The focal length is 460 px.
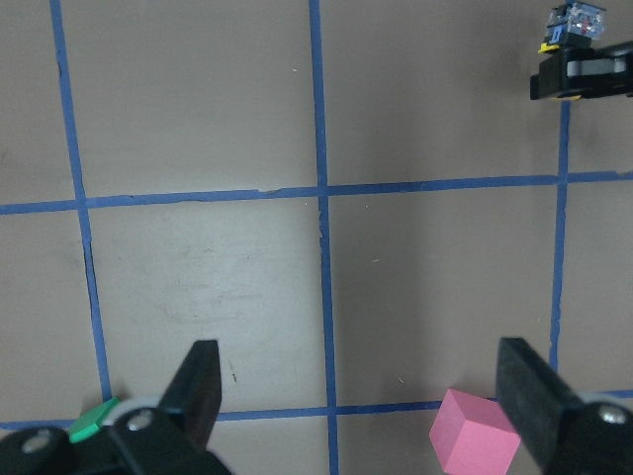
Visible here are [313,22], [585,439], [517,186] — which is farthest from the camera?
[517,186]

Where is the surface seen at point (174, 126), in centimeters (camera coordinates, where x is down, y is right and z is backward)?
(-10.5, -14.4, -44.4)

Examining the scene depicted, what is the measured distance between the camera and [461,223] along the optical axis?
18.34 inches

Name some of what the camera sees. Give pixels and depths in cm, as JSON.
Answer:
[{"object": "button", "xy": [579, 20], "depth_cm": 34.4}]

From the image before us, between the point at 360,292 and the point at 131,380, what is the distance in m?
0.26

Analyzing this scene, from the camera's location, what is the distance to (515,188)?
1.513 feet

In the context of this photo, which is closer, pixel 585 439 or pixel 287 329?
pixel 585 439

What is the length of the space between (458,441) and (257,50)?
0.42 m

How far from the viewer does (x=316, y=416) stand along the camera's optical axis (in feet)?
1.64

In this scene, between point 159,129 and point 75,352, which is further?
point 75,352

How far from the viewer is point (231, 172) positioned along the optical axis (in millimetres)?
452

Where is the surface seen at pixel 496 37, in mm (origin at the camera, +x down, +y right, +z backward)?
(-188, 162, -436)

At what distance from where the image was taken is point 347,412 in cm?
50.0

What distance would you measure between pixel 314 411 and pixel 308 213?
0.705 ft

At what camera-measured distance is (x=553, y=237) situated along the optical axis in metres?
0.47

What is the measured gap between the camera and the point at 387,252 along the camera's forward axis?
47.0 centimetres

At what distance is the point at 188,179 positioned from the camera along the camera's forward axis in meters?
0.45

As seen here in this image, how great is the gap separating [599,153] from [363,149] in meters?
0.23
